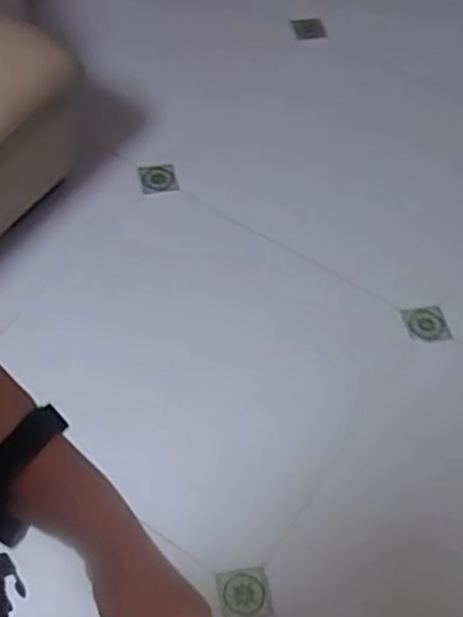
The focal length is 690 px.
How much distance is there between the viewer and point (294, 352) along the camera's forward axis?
1.92m

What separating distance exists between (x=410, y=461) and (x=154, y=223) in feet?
3.07

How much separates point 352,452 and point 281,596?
1.393 feet

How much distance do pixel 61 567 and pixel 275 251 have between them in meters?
1.00

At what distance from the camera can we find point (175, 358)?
1955 mm

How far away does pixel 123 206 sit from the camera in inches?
76.07

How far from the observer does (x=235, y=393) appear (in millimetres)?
1937

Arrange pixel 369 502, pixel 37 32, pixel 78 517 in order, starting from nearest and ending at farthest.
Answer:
pixel 78 517 < pixel 37 32 < pixel 369 502

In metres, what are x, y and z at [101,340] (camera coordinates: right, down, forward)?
(-0.367, 0.089, 1.936)

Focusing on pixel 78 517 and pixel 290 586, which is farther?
pixel 290 586

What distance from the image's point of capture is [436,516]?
5.820 ft

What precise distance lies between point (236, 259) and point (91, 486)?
1.52 metres

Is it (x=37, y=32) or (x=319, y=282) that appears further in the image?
(x=319, y=282)

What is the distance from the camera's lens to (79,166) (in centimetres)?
192.0

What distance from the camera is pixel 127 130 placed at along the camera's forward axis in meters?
1.91

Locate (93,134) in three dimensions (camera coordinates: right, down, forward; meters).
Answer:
(-0.368, -0.453, 1.897)

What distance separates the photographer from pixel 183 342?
195.5 centimetres

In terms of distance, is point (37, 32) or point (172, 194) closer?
point (37, 32)

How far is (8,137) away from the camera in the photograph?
155.1 cm

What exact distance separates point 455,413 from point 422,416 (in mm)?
78

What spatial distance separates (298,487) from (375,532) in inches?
9.03

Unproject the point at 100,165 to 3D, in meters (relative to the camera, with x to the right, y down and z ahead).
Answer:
(-0.357, -0.380, 1.927)

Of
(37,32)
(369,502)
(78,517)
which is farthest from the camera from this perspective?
(369,502)
